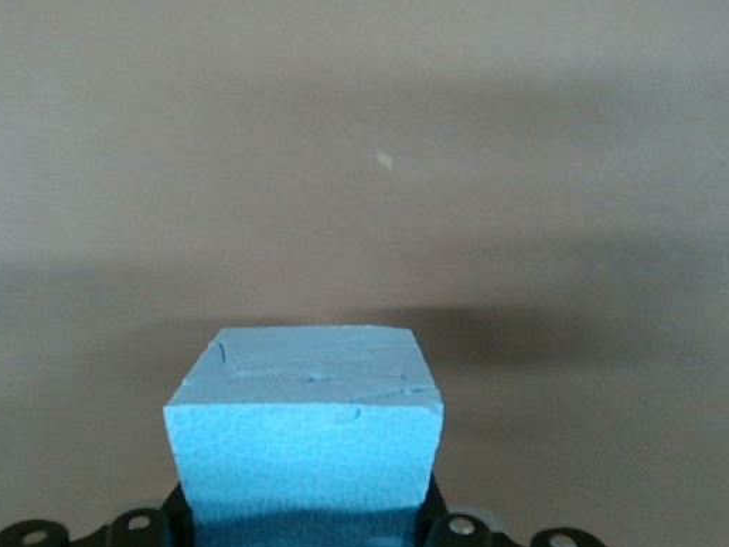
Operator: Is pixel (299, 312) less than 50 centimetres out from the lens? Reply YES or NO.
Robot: YES
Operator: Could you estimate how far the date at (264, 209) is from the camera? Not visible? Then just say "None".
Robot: None
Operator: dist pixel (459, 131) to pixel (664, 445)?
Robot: 19.6 centimetres
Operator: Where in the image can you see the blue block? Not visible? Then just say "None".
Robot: (303, 425)
